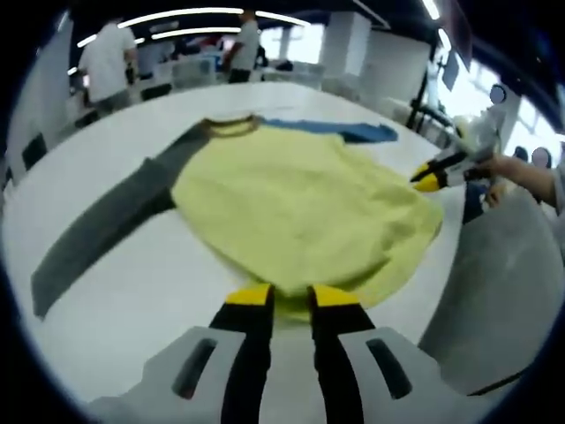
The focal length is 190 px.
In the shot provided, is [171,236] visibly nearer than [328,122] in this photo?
Yes

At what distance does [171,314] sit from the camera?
111 mm

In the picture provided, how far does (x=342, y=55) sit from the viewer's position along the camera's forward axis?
3031 millimetres

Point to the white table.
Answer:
(132, 273)

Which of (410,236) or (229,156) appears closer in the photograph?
(410,236)

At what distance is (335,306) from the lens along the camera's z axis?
0.09 m

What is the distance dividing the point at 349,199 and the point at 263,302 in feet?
0.59

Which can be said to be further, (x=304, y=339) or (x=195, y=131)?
(x=195, y=131)

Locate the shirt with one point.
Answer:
(300,208)

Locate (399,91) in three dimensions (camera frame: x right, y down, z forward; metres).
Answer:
(2.619, -2.773, 3.280)

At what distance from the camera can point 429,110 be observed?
609 millimetres

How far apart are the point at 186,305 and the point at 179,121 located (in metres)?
0.46

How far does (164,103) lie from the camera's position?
1.795 feet

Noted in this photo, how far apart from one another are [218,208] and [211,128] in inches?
8.97

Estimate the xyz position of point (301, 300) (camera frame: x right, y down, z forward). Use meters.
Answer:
(0.009, 0.070, 0.129)

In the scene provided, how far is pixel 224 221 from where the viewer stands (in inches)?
6.94

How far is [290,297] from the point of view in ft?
0.41

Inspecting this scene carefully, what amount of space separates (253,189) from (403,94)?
15.971 ft

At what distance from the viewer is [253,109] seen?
0.50 metres
